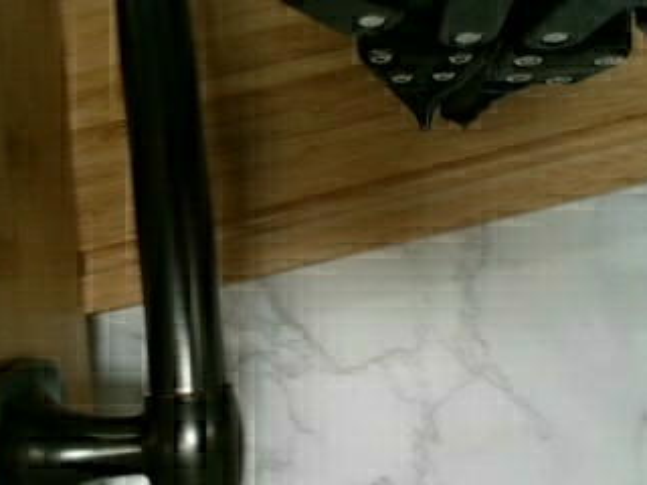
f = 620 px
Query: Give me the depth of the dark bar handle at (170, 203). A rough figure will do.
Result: Approximately 7 inches.
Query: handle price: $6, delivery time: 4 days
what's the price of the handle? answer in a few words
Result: $6
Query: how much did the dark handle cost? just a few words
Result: can't tell from the photo
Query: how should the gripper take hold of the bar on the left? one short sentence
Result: close the jaws around the middle of the bar, then pull gently.
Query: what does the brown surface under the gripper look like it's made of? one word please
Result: wood
